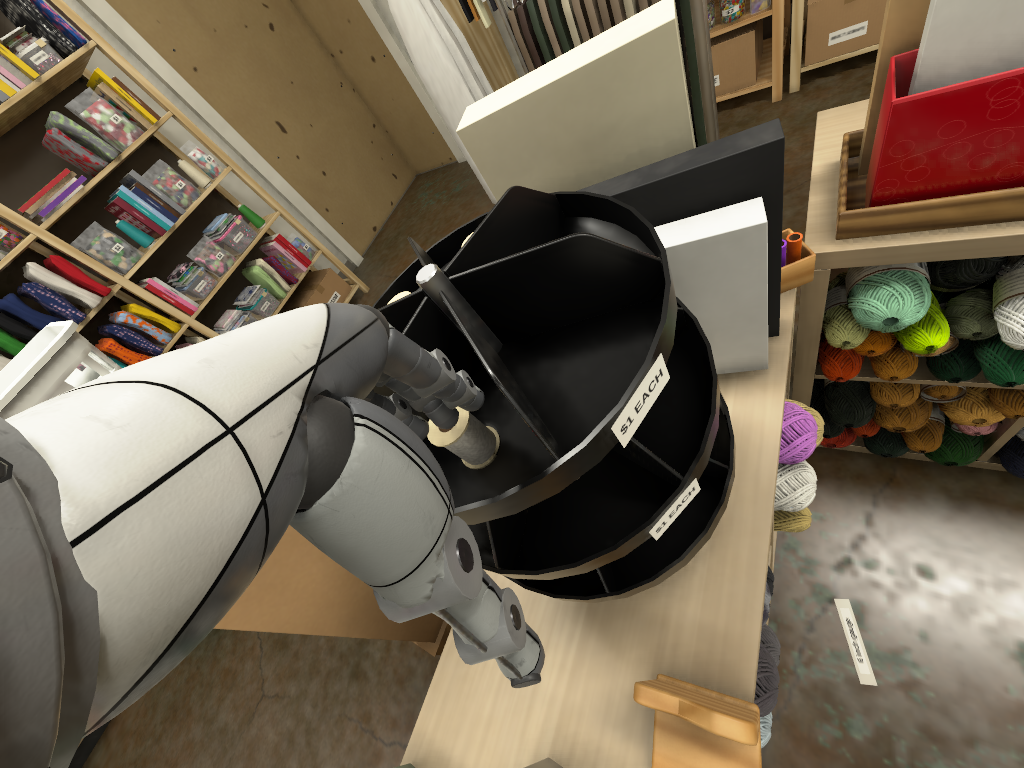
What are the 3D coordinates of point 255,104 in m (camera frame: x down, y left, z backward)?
(-1.934, 1.775, -2.755)

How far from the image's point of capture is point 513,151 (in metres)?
0.511

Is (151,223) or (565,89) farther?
(151,223)

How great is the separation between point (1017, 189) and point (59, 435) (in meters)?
0.863

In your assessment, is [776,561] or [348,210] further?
[348,210]

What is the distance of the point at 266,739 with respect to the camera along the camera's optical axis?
152.8cm

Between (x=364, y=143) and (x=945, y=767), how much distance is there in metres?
4.429

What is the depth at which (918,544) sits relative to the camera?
96.5 cm

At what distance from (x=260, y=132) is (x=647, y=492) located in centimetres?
361.3

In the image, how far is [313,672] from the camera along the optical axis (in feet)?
5.192

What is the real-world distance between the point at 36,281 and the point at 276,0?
250.5cm

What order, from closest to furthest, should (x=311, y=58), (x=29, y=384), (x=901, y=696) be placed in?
(x=29, y=384), (x=901, y=696), (x=311, y=58)

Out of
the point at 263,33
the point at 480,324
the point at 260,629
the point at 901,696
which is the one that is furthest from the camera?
the point at 263,33

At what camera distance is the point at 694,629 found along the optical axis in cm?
46.9

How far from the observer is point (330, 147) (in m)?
3.201

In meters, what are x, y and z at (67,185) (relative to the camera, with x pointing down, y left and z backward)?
(-0.910, 2.037, -1.824)

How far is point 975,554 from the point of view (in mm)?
913

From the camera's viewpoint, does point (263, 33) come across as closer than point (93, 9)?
No

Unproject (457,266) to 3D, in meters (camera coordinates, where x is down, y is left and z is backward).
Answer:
(-0.083, 0.039, -0.282)

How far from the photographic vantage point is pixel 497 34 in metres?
2.598

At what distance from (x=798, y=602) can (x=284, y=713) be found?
185.0 centimetres

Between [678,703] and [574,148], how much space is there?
599 millimetres

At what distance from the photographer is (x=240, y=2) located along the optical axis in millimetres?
2641
